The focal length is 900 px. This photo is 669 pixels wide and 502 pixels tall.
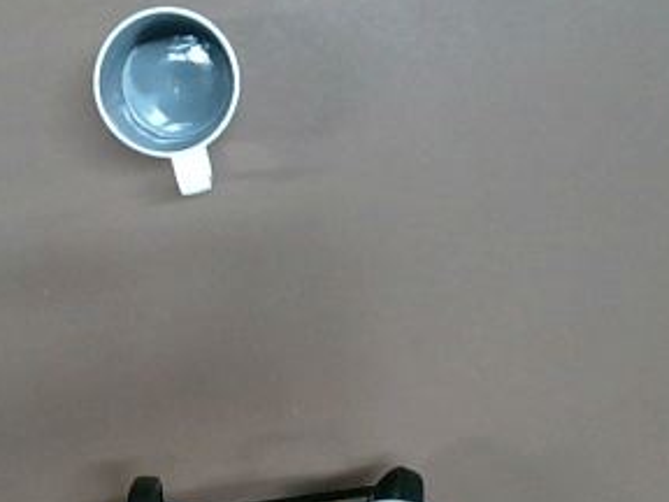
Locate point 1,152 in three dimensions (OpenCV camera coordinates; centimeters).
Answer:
(-22.5, -6.7, 58.5)

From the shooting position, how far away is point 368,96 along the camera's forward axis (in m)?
0.603

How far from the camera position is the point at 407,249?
62.3 cm

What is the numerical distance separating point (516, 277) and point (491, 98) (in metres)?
0.122

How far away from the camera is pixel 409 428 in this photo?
0.644 metres

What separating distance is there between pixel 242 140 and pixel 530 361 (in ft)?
0.823

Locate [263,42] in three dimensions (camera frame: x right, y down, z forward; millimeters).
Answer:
(-48, -136, 591)

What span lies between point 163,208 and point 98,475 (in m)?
0.200

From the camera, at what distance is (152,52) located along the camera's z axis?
571mm

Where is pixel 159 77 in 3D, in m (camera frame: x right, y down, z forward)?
(-0.115, -0.112, 0.577)

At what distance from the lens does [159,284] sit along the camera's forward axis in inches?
24.05

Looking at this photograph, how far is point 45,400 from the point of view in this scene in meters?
0.616

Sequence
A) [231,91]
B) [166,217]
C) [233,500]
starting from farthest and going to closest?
[233,500] → [166,217] → [231,91]

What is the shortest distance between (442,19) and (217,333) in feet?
0.842

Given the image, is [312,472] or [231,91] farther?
[312,472]

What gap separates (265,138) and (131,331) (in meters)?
0.162

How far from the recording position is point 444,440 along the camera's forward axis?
64.8cm

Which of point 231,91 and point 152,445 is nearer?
point 231,91

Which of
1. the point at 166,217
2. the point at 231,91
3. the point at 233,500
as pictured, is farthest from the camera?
the point at 233,500

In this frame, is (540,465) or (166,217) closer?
(166,217)

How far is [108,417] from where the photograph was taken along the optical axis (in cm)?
62.3

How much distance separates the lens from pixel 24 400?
615mm

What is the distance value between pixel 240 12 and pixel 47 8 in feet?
0.414
